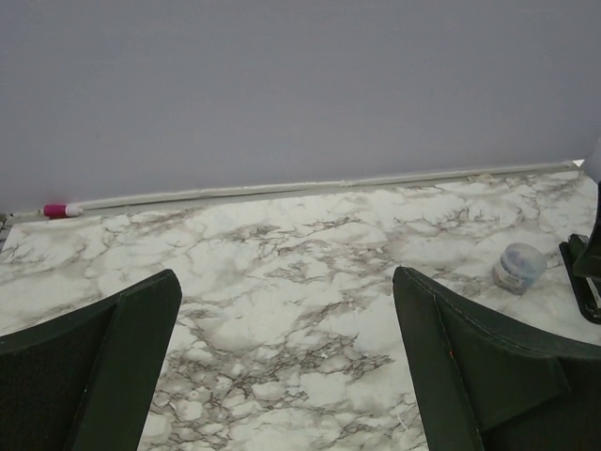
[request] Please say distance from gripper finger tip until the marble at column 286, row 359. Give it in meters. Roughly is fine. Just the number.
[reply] 0.36
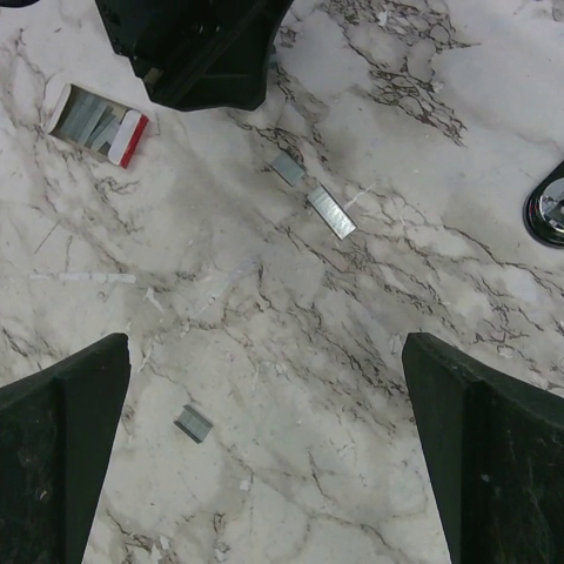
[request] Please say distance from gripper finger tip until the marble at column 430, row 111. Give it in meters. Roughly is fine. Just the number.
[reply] 0.18
